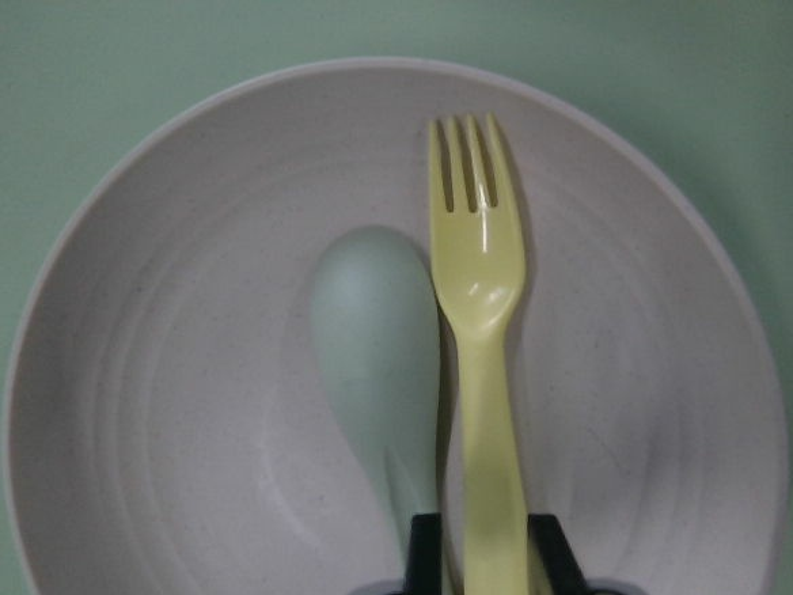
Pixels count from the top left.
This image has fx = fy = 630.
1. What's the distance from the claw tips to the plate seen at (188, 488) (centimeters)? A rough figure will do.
9
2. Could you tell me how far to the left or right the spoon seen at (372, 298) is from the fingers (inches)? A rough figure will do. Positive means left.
1
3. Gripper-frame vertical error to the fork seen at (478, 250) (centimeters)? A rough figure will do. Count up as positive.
8
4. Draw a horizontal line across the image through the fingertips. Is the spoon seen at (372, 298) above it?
Yes
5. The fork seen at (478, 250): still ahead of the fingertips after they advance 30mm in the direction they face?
No
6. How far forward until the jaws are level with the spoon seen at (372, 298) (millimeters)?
12
